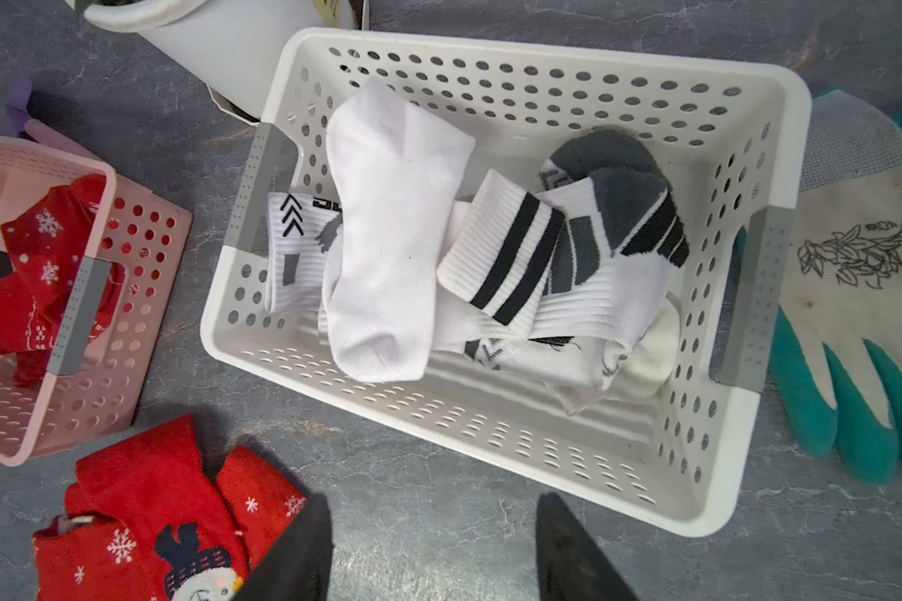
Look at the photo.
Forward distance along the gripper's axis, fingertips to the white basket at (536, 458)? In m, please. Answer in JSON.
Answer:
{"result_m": 0.085}
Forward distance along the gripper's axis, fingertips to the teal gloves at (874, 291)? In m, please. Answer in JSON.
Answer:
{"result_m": 0.131}
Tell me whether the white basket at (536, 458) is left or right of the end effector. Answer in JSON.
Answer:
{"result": "right"}
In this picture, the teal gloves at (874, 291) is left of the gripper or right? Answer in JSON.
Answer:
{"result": "right"}
